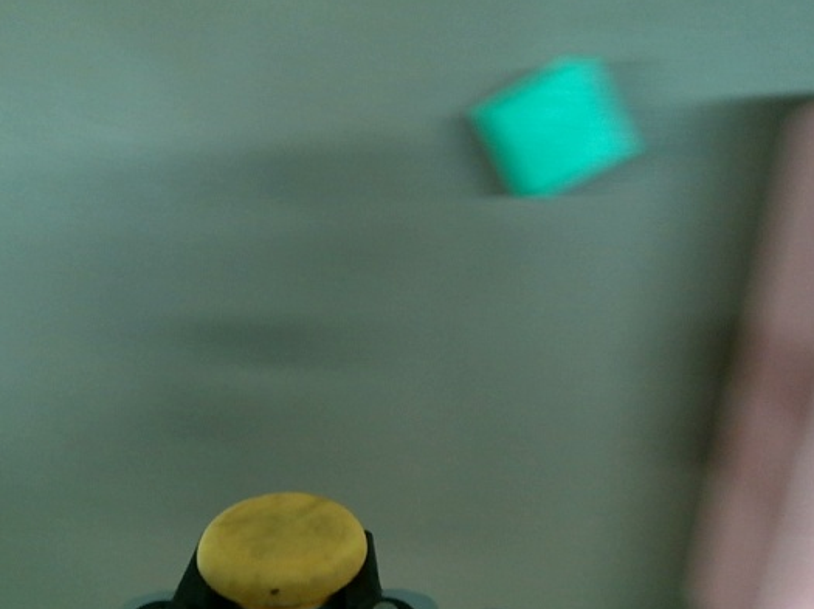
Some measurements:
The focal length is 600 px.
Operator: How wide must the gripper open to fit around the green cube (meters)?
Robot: 0.05 m.
